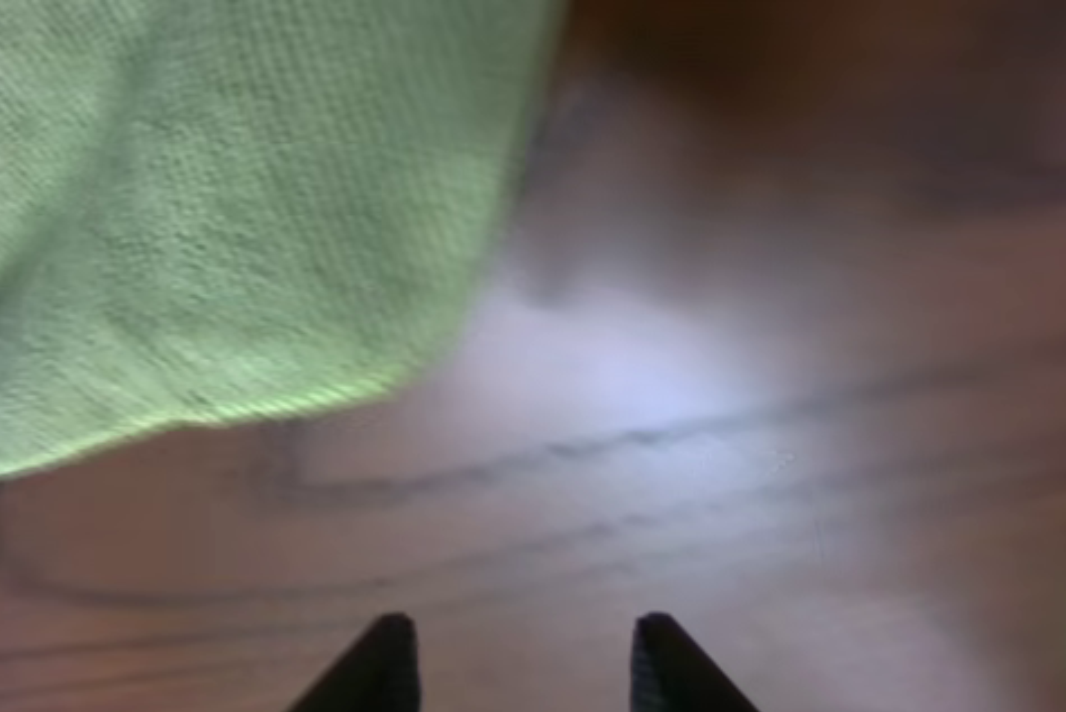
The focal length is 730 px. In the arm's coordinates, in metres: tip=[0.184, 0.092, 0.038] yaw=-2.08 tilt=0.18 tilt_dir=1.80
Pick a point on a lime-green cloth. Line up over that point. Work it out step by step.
Lime-green cloth: at (138, 126)
Going straight down, the gripper lands at: (556, 444)
Gap right in the picture ≈ -0.065 m
Gap up in the picture ≈ 0.057 m
Picture right, in the arm's axes = (cos(yaw), sin(yaw)) = (cos(-2.08), sin(-2.08)) = (-0.487, -0.873)
Picture up, in the arm's axes = (-sin(yaw), cos(yaw)) = (0.873, -0.487)
Move = gap right * picture right + gap up * picture up = -0.065 * (-0.487, -0.873) + 0.057 * (0.873, -0.487) = (0.081, 0.029) m
Target = tip + move = (0.184, 0.092) + (0.081, 0.029) = (0.265, 0.121) m
Length of the move = sqrt(0.081^2 + 0.029^2) = 0.086 m
Lined up already (within 0.02 m)? 0.086 >= 0.02, so no
